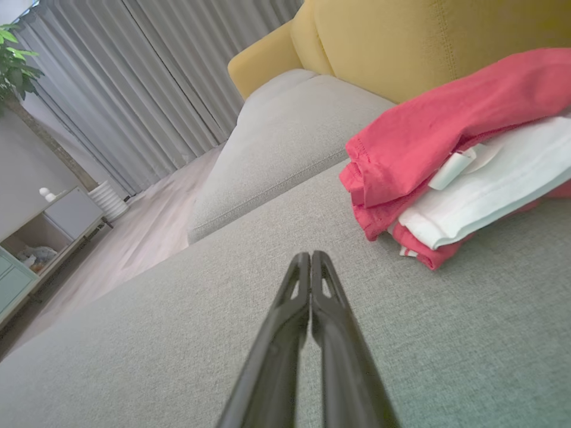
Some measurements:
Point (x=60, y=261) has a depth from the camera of 2359 mm.
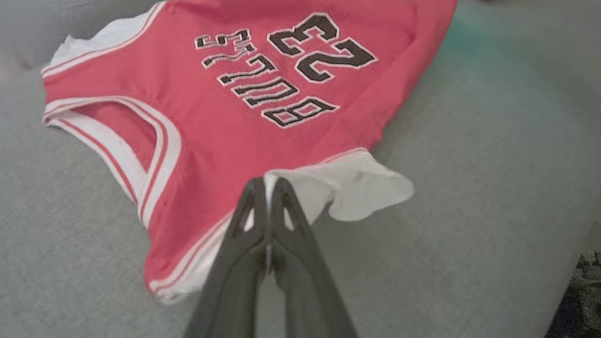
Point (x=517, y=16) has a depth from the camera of 441 mm.
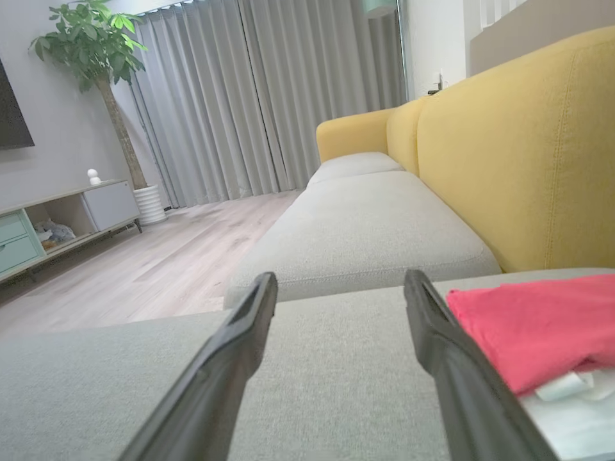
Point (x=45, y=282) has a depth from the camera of 2111 mm.
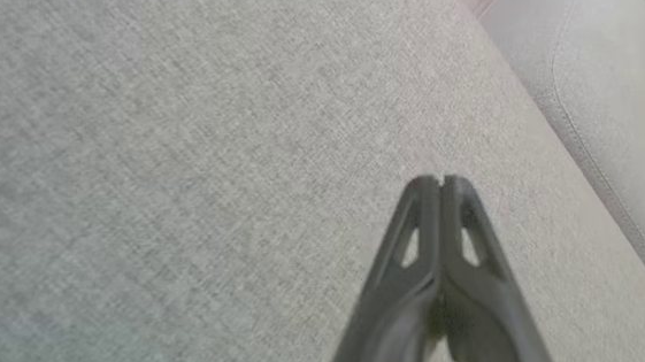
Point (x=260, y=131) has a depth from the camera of 177 mm.
